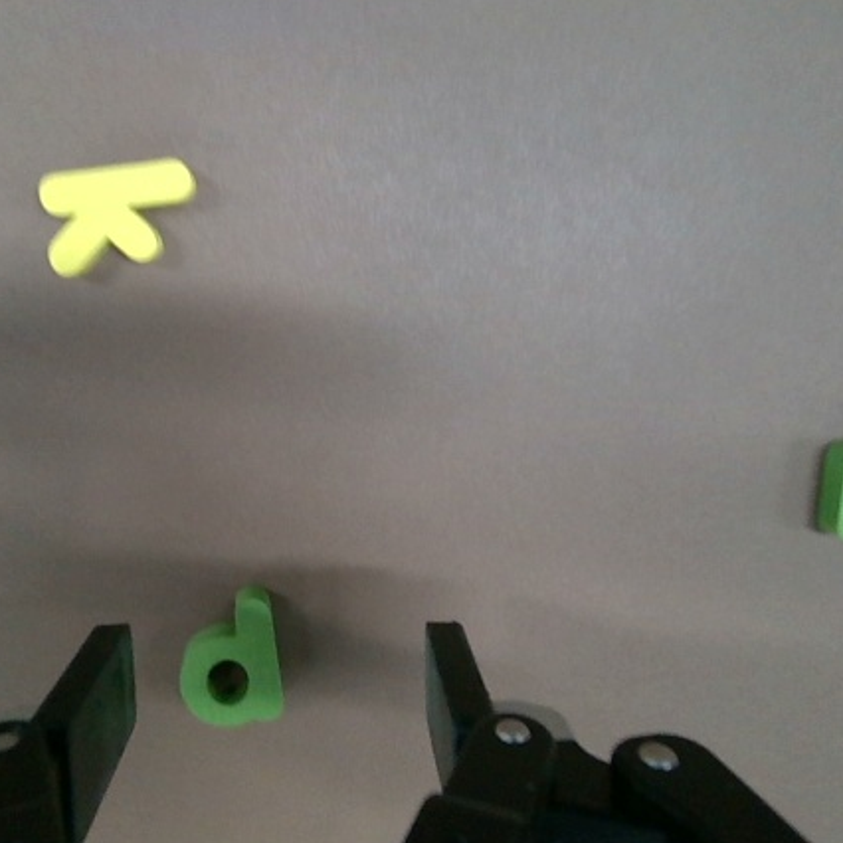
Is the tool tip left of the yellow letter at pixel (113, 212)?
No.

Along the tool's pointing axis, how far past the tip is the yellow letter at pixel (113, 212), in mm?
15mm.

